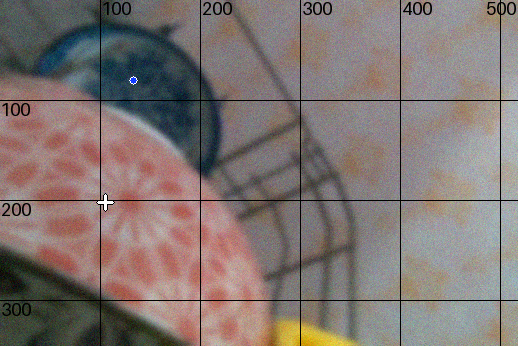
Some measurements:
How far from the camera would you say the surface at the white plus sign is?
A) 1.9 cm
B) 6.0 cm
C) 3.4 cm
B)

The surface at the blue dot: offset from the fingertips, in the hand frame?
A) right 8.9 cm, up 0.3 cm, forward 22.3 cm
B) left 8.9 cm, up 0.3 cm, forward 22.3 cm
B)

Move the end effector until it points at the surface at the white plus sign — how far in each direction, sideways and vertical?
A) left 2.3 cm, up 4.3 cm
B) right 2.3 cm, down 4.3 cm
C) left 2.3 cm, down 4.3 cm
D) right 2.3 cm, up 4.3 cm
A)

